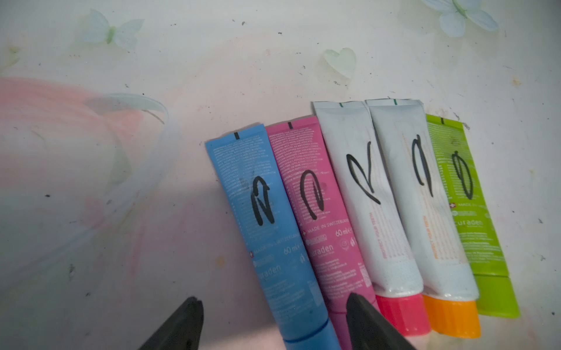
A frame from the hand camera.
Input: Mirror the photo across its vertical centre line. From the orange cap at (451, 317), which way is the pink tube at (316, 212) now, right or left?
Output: right
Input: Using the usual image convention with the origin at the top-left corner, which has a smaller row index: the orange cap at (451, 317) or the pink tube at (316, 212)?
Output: the pink tube
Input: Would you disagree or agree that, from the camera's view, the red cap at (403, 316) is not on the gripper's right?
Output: disagree
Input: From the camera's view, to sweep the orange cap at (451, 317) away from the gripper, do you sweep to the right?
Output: yes
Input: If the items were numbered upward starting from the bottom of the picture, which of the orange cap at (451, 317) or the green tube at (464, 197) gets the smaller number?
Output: the orange cap
